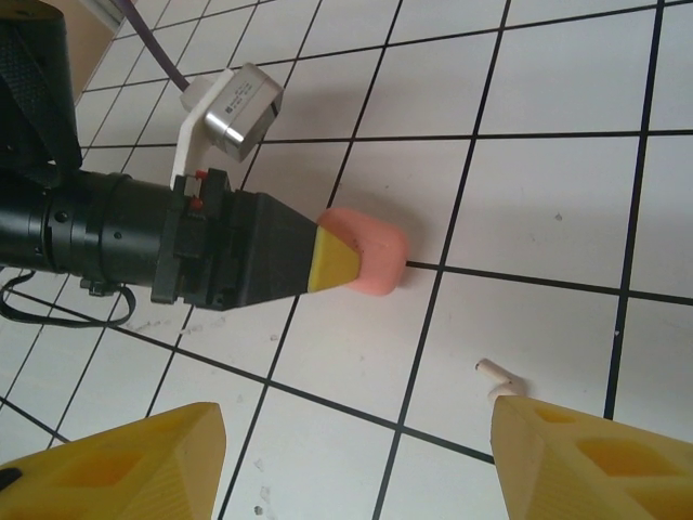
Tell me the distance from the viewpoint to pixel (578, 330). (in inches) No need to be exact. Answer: 9
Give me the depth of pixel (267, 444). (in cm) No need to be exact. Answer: 28
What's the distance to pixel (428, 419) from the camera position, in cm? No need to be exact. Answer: 24
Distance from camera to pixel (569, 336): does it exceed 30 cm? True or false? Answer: False
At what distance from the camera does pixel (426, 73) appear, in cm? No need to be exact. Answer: 34
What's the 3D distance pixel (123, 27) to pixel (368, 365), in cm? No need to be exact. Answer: 69
